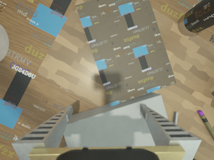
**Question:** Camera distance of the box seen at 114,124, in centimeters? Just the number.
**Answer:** 15.5

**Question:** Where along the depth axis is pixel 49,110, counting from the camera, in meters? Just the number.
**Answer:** 0.192

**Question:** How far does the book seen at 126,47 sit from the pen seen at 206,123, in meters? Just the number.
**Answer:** 0.213

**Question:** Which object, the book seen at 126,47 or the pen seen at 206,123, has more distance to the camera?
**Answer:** pen

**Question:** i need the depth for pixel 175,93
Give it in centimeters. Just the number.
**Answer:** 20.1

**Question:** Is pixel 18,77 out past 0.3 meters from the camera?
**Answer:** nope

